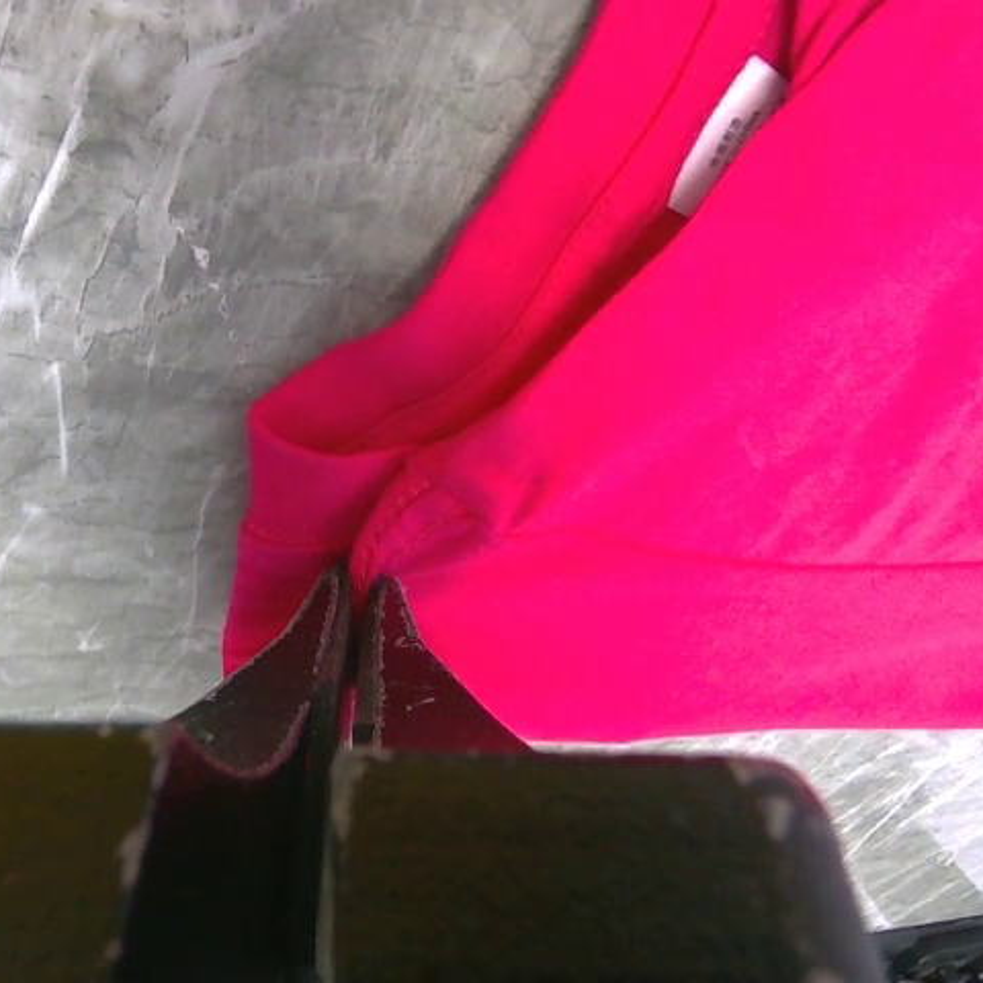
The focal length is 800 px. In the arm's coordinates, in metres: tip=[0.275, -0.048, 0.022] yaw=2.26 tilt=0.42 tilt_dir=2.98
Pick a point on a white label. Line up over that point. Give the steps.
White label: at (758, 91)
Going straight down, the gripper lands at: (351, 558)
Gap right in the picture ~ 0.066 m
Gap up in the picture ~ 0.082 m
Picture right, in the arm's axes = (cos(yaw), sin(yaw)) = (cos(2.26), sin(2.26)) = (-0.636, 0.772)
Picture up, in the arm's axes = (-sin(yaw), cos(yaw)) = (-0.772, -0.636)
Move = gap right * picture right + gap up * picture up = 0.066 * (-0.636, 0.772) + 0.082 * (-0.772, -0.636) = (-0.105, -0.001) m
Goal = tip + move = (0.275, -0.048) + (-0.105, -0.001) = (0.170, -0.049) m
Distance to move = sqrt((-0.105)**2 + (-0.001)**2) = 0.105 m
Lined up before the move (within 0.02 m)? 0.105 >= 0.02, so no
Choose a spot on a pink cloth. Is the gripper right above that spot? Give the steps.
Pink cloth: at (709, 472)
Going straight down, the gripper lands at: (351, 558)
Gap right in the picture ~ 0.076 m
Gap up in the picture ~ 0.009 m
Picture right, in the arm's axes = (cos(yaw), sin(yaw)) = (cos(2.26), sin(2.26)) = (-0.636, 0.772)
Picture up, in the arm's axes = (-sin(yaw), cos(yaw)) = (-0.772, -0.636)
Move = gap right * picture right + gap up * picture up = 0.076 * (-0.636, 0.772) + 0.009 * (-0.772, -0.636) = (-0.055, 0.053) m
Goal = tip + move = (0.275, -0.048) + (-0.055, 0.053) = (0.220, 0.005) m
Distance to move = sqrt((-0.055)**2 + 0.053**2) = 0.076 m
Lined up (within 0.02 m)? 0.076 >= 0.02, so no
